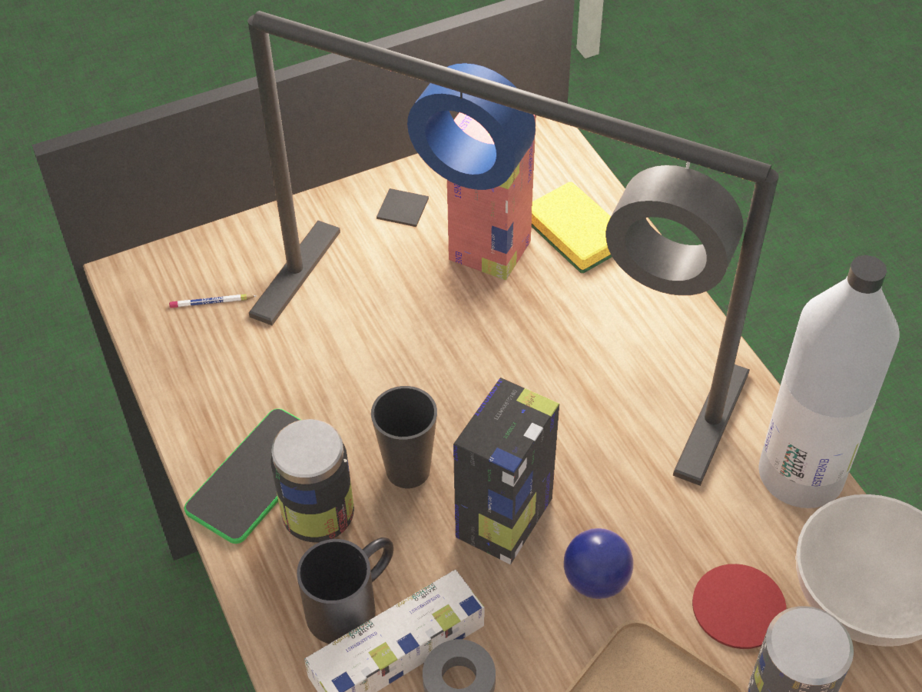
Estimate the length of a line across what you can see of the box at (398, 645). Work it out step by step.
True span ~ 5.8 cm
Endpoints: (380, 614), (412, 669)
Span in pixels = sqrt((412 - 380)**2 + (669 - 614)**2) = 64 px
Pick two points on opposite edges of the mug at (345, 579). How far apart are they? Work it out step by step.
True span ~ 8.6 cm
Endpoints: (344, 540), (347, 633)
Span in pixels = sqrt((347 - 344)**2 + (633 - 540)**2) = 93 px
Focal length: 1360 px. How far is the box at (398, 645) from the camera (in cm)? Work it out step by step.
Distance = focal length * true span / span in pixels = 1360 * 5.8 / 64 = 123.2 cm
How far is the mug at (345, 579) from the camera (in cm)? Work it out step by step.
Distance = focal length * true span / span in pixels = 1360 * 8.6 / 93 = 125.8 cm
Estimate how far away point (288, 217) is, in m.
1.501
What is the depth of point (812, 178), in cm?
263.9
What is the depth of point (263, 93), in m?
1.364
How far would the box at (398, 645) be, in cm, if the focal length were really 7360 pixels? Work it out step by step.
Distance = focal length * true span / span in pixels = 7360 * 5.8 / 64 = 667.0 cm
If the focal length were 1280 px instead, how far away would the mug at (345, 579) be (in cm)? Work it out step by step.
Distance = focal length * true span / span in pixels = 1280 * 8.6 / 93 = 118.4 cm
